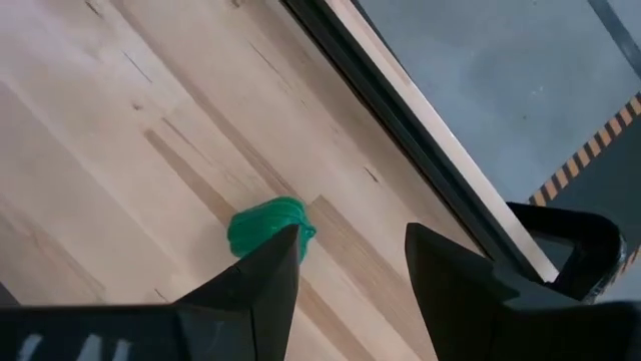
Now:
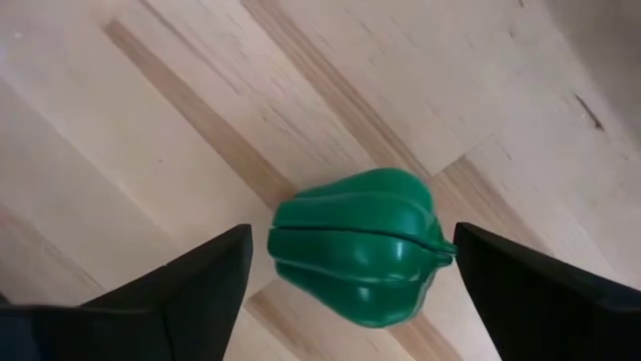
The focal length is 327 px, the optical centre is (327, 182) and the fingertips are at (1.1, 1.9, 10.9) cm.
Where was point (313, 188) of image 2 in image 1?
[246, 209]
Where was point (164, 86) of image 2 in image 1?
[173, 163]
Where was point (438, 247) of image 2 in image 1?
[308, 225]
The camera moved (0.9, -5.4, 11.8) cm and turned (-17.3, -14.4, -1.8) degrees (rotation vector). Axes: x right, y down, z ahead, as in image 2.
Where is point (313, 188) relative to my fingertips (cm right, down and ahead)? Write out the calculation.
In image 1: (246, 209)
Lens distortion: small
Without the rotation = (246, 209) rotated by (17.3, 14.4, 1.8) degrees = (330, 108)
Disparity in y = 108 - 188 = -80 px
Pixels from centre = 108 - 182 = -74 px
Depth = (focal length · move down - pixels from centre · move ahead) / disparity = (327 · (-5.4) - (-74) · 11.8) / (-80) = (-1765.8 - (-873.2)) / (-80) = -892.6 / (-80) = 11.2 cm
Right of the camera = (x - centre x) · depth / focal length = (313 - 327) · 11.2 / 327 = -0.5 cm
Down from the camera = (y - centre y) · depth / focal length = (188 - 182) · 11.2 / 327 = 0.2 cm
Offset = (right, down, depth) - fingertips = (-0.5, 0.2, 11.2) - (1.1, 1.9, 10.9) = (-1.6, -1.7, 0.3) cm
Between the fingers? maybe
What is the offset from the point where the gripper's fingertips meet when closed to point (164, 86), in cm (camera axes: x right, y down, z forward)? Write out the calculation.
In image 1: (173, 163)
Lens distortion: small
Without the rotation = (173, 163) rotated by (17.3, 14.4, 1.8) degrees = (261, 61)
Disparity in x = 261 - 164 = 97 px
Pixels from centre = 261 - 327 = -66 px
Depth = (focal length · move right - pixels from centre · move ahead) / disparity = (327 · 0.9 - (-66) · 11.8) / 97 = (294.3 - (-778.8)) / 97 = 1073.1 / 97 = 11.1 cm
Right of the camera = (x - centre x) · depth / focal length = (164 - 327) · 11.1 / 327 = -5.5 cm
Down from the camera = (y - centre y) · depth / focal length = (86 - 182) · 11.1 / 327 = -3.3 cm
Offset = (right, down, depth) - fingertips = (-5.5, -3.3, 11.1) - (1.1, 1.9, 10.9) = (-6.6, -5.2, 0.2) cm
Between the fingers? no
